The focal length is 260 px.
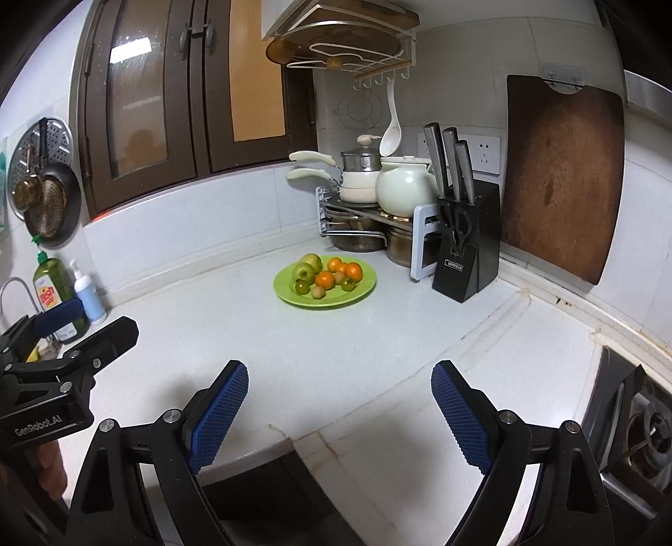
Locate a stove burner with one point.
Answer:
(643, 424)

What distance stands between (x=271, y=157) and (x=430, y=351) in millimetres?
703

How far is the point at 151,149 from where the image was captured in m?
0.51

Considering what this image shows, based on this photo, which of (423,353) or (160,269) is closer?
(423,353)

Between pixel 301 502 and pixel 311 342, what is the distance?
0.25 meters

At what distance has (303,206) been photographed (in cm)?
77.7

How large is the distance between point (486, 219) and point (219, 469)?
0.56 m

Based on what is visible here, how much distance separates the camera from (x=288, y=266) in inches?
24.27

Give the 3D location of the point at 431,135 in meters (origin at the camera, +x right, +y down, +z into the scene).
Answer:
(0.145, -0.244, 0.343)

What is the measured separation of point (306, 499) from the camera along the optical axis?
0.708 ft

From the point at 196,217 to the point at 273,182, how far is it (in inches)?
9.55

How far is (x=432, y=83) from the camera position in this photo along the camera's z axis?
48.7 centimetres

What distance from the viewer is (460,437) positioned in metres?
0.08

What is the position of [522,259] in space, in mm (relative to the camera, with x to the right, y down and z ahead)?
(426, -68, 495)

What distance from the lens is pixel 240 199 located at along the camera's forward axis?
0.66 meters

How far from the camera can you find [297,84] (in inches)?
25.04

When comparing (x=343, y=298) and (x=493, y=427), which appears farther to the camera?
(x=343, y=298)

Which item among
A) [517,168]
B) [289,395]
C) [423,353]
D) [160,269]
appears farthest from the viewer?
[160,269]
